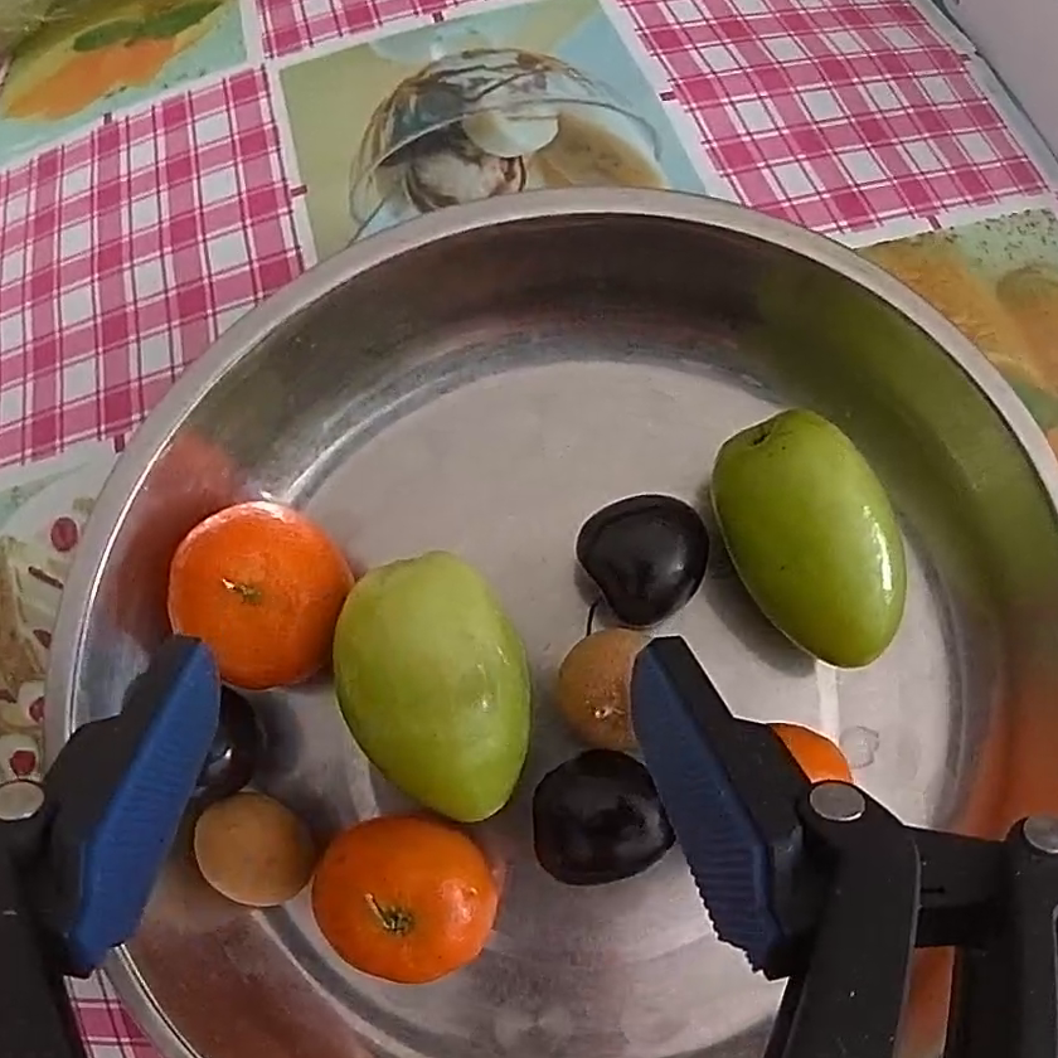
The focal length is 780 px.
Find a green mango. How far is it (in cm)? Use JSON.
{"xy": [427, 654], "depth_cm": 13.7}
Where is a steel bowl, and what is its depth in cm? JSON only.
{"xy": [476, 375], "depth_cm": 18.9}
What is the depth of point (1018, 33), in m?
0.185
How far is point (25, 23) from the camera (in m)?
0.266
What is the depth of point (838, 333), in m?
0.161
